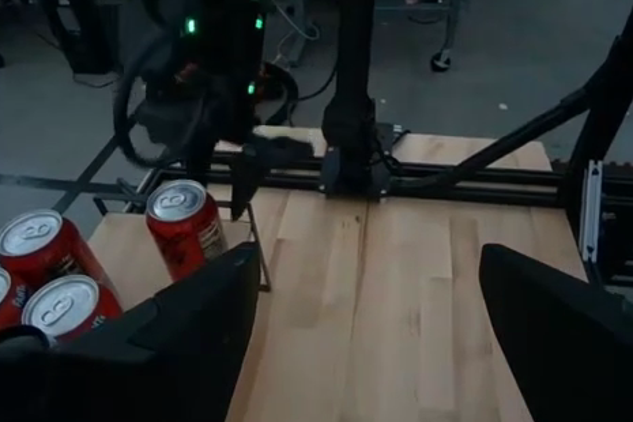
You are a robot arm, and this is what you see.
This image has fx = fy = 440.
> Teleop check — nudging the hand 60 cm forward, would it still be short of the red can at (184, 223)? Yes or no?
No.
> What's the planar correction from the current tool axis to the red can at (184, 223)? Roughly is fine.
15 cm to the left, 12 cm down.
